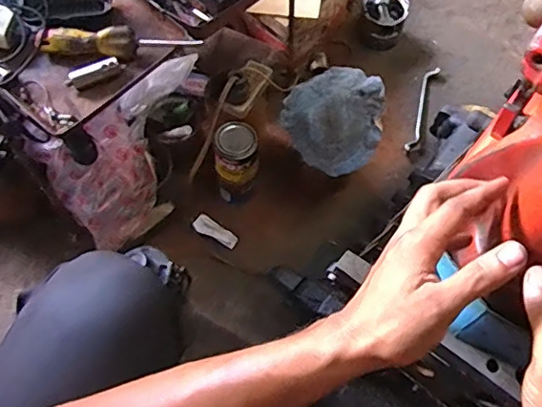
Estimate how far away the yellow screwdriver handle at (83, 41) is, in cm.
67.2
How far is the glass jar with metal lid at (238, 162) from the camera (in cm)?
93.3
